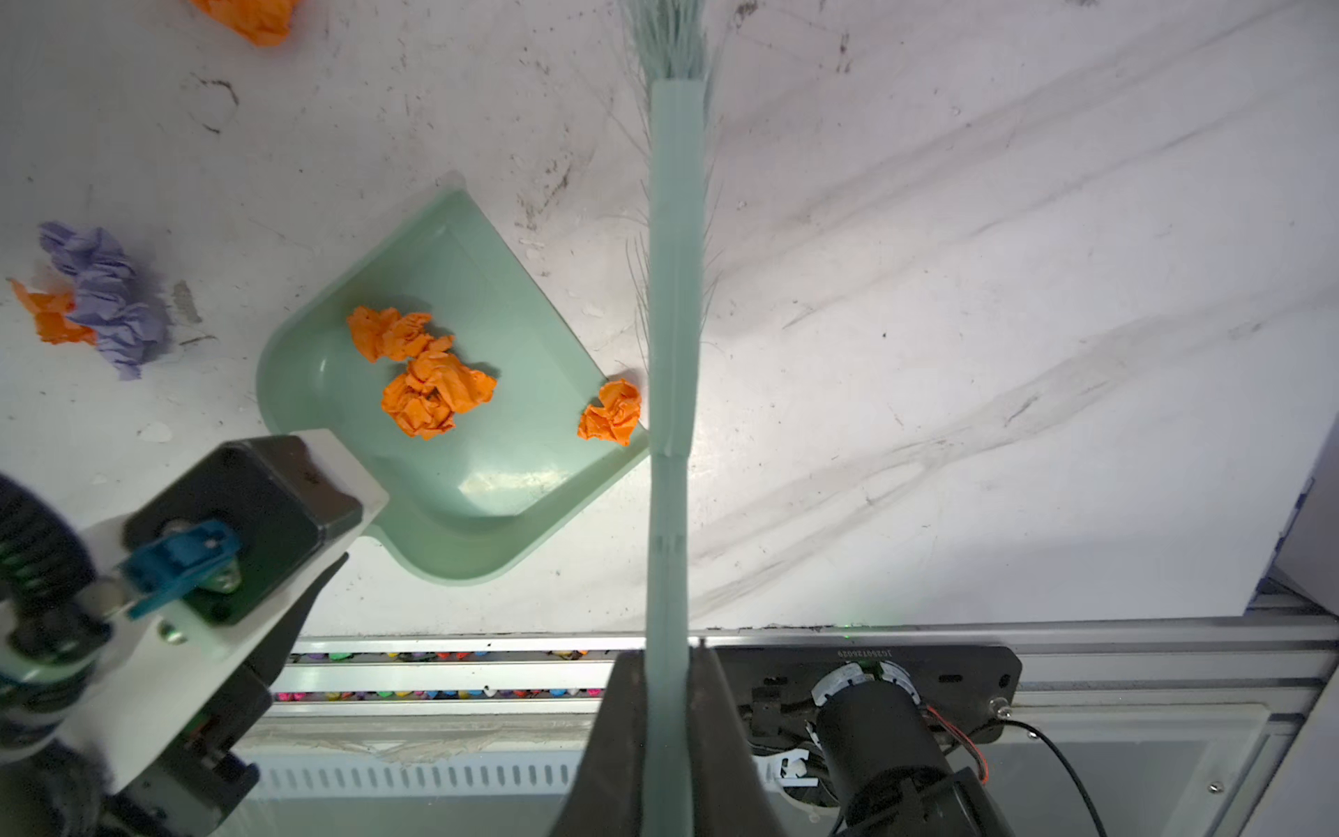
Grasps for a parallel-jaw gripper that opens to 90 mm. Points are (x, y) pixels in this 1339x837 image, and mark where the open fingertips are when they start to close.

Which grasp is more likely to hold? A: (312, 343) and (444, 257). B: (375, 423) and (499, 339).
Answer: B

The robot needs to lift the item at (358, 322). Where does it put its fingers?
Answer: [[368, 434], [497, 329]]

